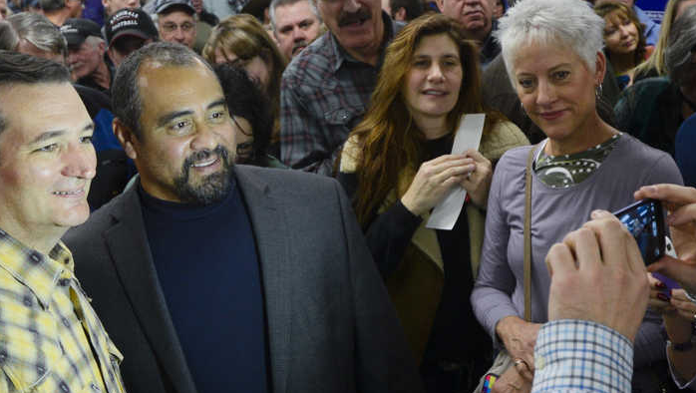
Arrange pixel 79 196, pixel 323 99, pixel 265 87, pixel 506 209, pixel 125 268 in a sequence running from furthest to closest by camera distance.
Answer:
pixel 265 87 > pixel 323 99 > pixel 506 209 > pixel 125 268 > pixel 79 196

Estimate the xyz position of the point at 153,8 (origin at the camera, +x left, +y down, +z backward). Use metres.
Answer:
(1.28, -1.24, -4.91)

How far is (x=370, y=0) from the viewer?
2927 mm

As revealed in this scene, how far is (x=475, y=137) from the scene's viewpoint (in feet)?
7.28

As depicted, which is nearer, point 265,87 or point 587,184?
point 587,184

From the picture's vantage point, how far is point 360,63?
2902 millimetres

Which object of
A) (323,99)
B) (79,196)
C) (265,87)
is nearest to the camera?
(79,196)

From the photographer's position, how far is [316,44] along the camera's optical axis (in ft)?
9.79

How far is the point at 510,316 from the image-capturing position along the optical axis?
6.29ft

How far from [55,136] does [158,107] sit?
1.14ft

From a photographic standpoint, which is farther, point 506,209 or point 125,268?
point 506,209

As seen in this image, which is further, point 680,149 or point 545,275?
point 680,149

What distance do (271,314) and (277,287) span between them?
62 millimetres

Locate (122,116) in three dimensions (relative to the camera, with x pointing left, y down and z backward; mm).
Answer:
(506, -180, -1679)

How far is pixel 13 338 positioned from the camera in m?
1.18

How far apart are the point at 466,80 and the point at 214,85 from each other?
3.17 feet

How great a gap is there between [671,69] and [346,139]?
1191 millimetres

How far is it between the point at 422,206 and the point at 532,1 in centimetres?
62

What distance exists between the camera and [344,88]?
2.86 meters

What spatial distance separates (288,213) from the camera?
1.75 meters

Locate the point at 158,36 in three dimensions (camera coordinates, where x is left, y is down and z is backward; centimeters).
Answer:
(110, -93, -434)

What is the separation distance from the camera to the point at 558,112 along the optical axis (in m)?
1.90

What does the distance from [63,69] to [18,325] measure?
17.8 inches
